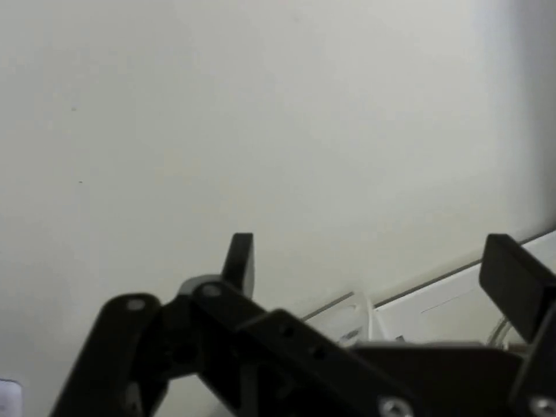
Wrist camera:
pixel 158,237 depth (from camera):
51.9 cm
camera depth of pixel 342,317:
51.4 cm
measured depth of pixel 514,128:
48.5 cm
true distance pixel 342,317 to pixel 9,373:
45.4 cm
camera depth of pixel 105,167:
48.8 cm
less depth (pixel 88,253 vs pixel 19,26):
pixel 19,26
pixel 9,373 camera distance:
58.1 cm
